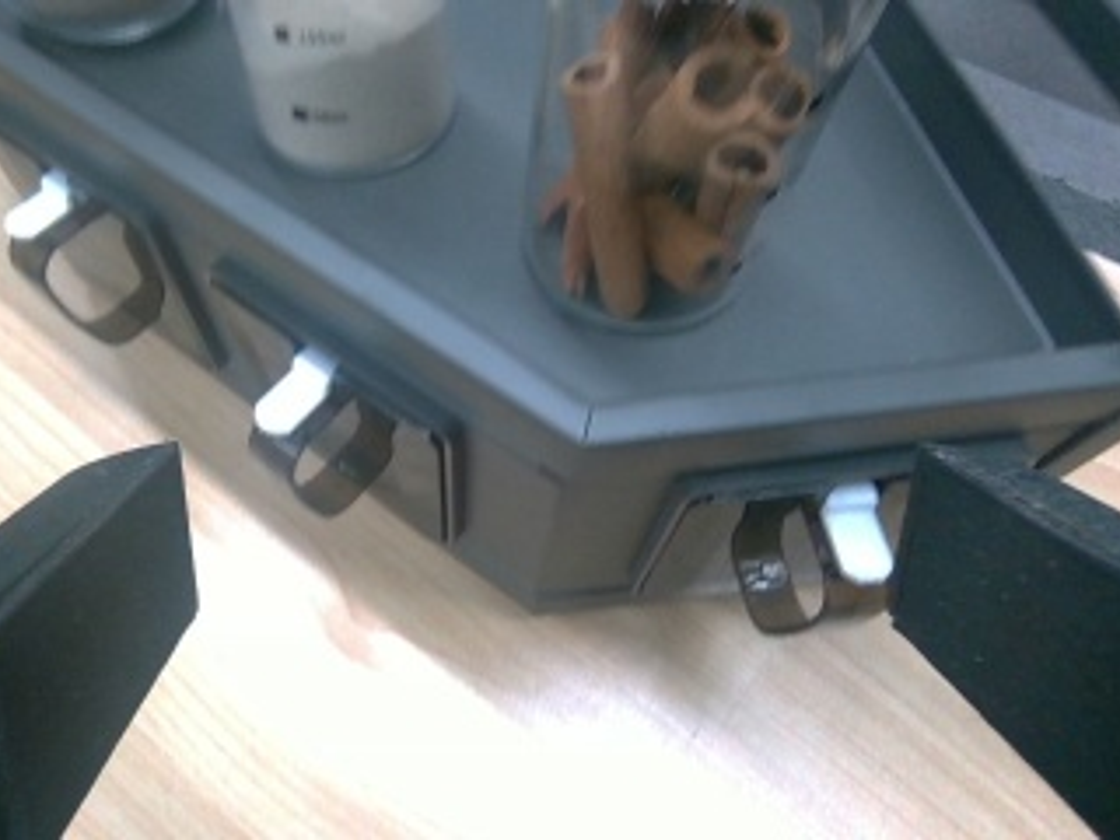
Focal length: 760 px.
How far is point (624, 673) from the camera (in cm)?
25.8
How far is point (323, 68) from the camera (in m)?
0.18
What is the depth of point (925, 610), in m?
0.09
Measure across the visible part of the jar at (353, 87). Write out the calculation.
True size ≈ 5.1 cm
Edge pixels: (250, 87), (449, 87)
Size in pixels = 449 − 250 = 199 px
